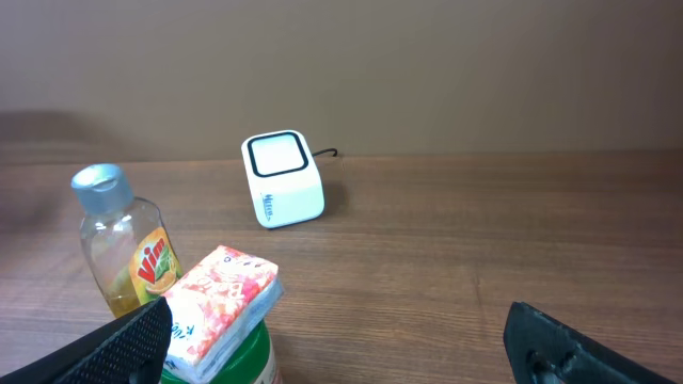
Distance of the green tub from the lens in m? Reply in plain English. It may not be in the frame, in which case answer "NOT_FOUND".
Looking through the camera, the green tub is about 0.194m away.
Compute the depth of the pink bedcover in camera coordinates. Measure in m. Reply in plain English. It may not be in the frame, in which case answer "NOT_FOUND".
NOT_FOUND
